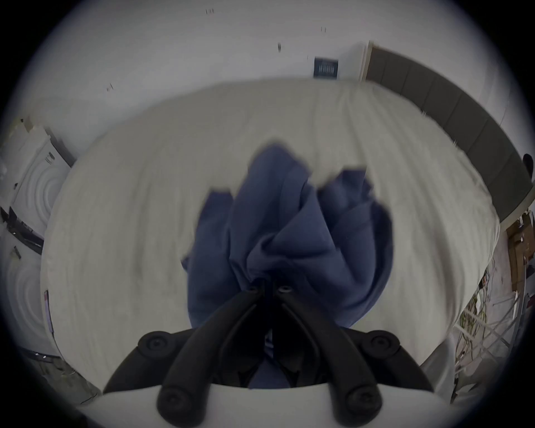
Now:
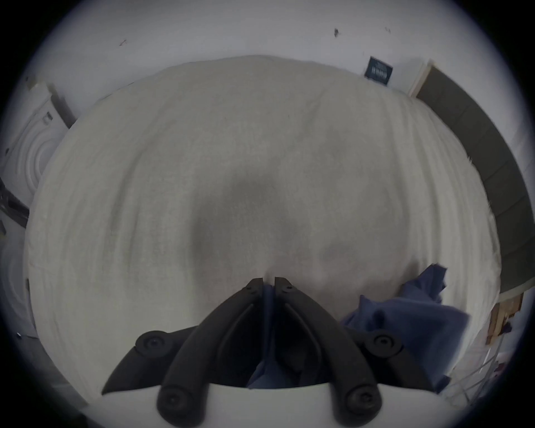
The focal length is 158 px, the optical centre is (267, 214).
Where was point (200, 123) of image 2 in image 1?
[180, 137]
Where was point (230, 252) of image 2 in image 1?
[199, 189]
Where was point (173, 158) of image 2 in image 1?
[167, 158]
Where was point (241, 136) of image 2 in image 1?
[204, 138]
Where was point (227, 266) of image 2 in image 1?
[197, 196]
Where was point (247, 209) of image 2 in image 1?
[207, 169]
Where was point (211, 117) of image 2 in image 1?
[186, 133]
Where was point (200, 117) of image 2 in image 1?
[180, 134]
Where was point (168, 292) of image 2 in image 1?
[165, 219]
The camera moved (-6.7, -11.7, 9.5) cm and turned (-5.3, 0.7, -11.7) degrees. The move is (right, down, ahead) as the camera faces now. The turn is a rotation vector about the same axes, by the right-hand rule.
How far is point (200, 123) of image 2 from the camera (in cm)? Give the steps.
In image 1: (180, 137)
Lens distortion: too large to triangulate
Depth by eye ≈ 20.0 cm
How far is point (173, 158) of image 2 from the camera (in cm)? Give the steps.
In image 1: (167, 158)
Lens distortion: too large to triangulate
Depth by eye ≈ 17.1 cm
